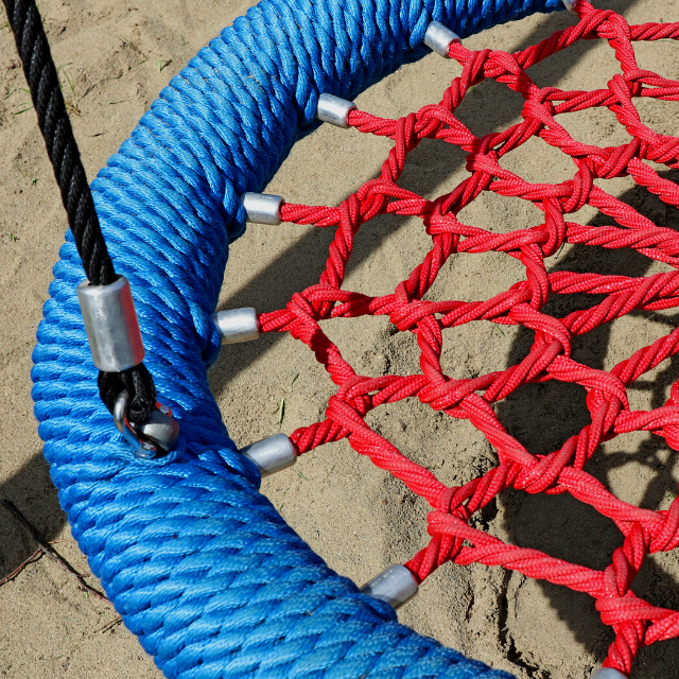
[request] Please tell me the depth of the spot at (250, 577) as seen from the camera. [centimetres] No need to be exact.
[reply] 70 centimetres.
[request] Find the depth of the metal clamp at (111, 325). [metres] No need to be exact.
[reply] 0.61 metres.
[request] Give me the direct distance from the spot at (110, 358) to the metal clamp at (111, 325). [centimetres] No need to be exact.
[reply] 2 centimetres.
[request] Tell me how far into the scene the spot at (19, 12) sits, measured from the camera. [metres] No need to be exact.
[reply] 0.59 metres.
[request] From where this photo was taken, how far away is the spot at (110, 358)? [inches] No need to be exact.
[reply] 25 inches.
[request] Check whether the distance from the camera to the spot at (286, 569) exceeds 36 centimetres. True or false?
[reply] True.
